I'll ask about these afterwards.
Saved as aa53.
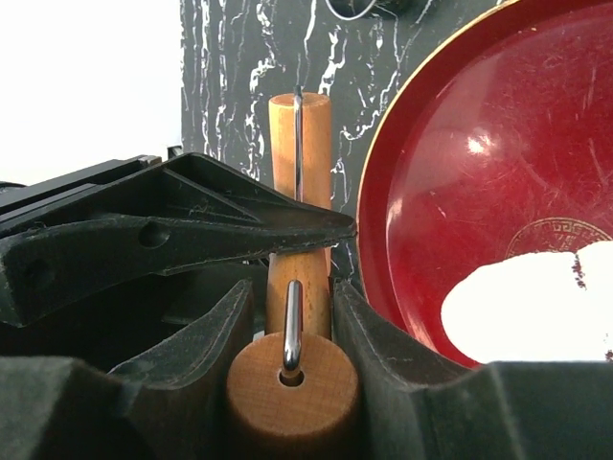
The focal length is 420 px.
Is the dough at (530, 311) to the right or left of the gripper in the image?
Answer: right
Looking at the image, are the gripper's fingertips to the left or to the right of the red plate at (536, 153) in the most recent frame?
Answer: left
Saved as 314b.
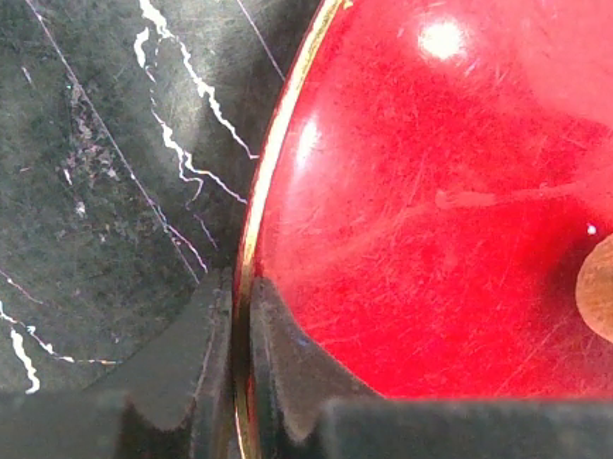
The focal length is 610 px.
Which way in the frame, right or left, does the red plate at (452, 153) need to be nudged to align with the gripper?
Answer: left
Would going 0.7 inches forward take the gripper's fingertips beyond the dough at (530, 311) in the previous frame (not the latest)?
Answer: No.
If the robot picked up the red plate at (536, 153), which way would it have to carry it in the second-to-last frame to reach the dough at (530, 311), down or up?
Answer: down
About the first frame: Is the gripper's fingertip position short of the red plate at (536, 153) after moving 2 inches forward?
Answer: Yes.
